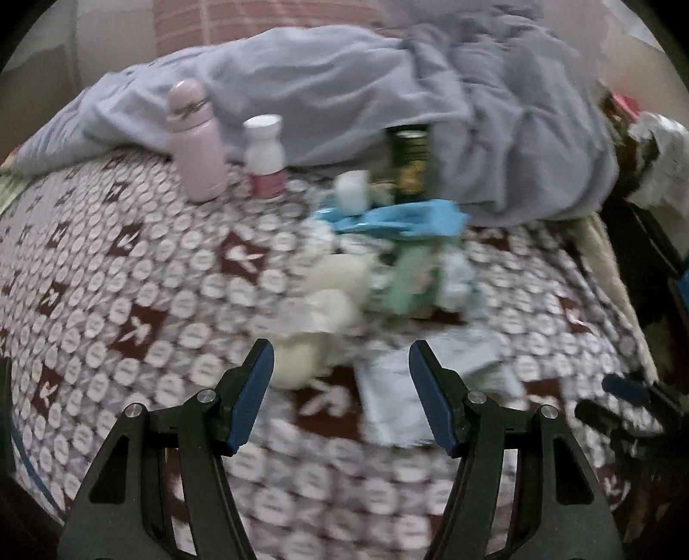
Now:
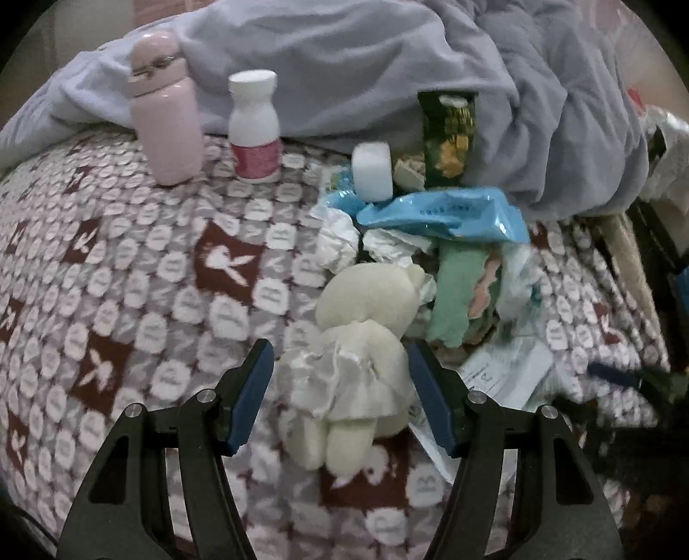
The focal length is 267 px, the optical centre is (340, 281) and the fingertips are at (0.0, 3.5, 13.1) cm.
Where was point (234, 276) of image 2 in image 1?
[246, 266]
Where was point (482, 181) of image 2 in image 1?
[442, 196]
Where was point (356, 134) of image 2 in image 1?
[344, 163]
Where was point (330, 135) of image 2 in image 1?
[324, 165]
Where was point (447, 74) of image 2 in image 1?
[407, 112]
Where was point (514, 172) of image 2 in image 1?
[471, 186]
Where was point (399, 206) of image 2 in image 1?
[367, 217]
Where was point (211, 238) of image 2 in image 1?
[231, 241]
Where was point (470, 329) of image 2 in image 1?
[415, 304]
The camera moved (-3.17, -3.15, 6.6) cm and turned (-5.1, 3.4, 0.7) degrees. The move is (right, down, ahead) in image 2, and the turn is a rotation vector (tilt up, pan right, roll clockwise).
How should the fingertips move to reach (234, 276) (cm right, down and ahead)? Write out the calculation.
Match in image 1: (246, 266)
Lens distortion: small
Corrected for the turn = (246, 266) rotated by (5.1, -3.4, -0.7) degrees = (227, 243)
Disparity in y = 243 - 276 = -33 px
Pixels from centre = 243 - 281 = -38 px
Depth = (focal length · move down - pixels from centre · move ahead) / disparity = (267 · (-3.15) - (-38) · 6.6) / (-33) = (-841.05 - (-250.8)) / (-33) = -590.25 / (-33) = 17.9 cm
Right of the camera ≈ -7.6 cm
Down from the camera ≈ -0.4 cm
From the fingertips = (right, down, depth) - fingertips = (-7.6, -0.4, 17.9) - (0.0, 3.5, 13.1) = (-7.6, -3.9, 4.8) cm
If I closed now, would that point be between the fingertips? no
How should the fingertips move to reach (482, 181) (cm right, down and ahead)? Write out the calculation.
Match in image 1: (442, 196)
Lens distortion: too large to triangulate
Depth by eye ≈ 21.7 cm
Right of the camera ≈ 13.6 cm
Down from the camera ≈ -9.6 cm
From the fingertips = (right, down, depth) - fingertips = (13.6, -9.6, 21.7) - (0.0, 3.5, 13.1) = (13.6, -13.1, 8.6) cm
If I closed now, would that point be between the fingertips? no
